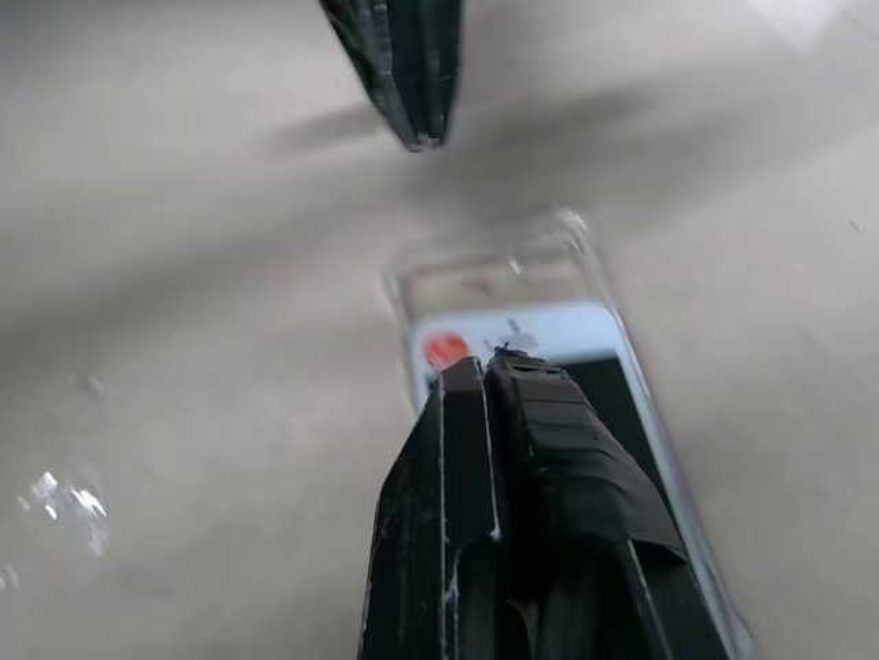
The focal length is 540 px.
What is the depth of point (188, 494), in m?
0.13
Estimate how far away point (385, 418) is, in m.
0.14
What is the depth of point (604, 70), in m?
0.20
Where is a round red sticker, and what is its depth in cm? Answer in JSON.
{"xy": [444, 349], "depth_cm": 15.3}
